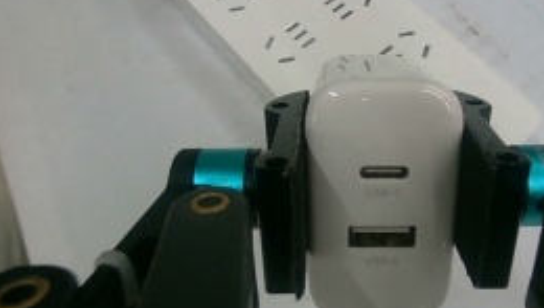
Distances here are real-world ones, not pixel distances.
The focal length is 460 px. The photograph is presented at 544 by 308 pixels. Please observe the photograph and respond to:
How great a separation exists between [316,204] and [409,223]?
0.067 ft

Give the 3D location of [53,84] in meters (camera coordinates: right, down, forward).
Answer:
(-0.122, -0.039, 0.277)

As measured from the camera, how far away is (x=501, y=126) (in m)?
0.19

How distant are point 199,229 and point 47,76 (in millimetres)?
246

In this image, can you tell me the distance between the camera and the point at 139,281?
0.07 m

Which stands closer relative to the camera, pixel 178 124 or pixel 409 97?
pixel 409 97

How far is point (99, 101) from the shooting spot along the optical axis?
268mm

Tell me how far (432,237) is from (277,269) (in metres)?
0.04

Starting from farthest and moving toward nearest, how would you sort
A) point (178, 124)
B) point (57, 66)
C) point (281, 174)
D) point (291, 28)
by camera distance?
1. point (57, 66)
2. point (178, 124)
3. point (291, 28)
4. point (281, 174)

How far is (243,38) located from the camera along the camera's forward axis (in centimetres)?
23.3

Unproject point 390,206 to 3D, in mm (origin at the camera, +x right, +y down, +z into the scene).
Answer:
(26, 11, 96)

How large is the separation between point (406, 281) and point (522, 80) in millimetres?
180

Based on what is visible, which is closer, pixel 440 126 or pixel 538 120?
pixel 440 126

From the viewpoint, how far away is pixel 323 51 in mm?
222

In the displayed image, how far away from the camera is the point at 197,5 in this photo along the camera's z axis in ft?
0.81

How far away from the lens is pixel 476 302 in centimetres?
19.3

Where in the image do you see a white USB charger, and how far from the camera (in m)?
(375, 191), 0.096 m

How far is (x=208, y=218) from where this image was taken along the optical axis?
0.07m
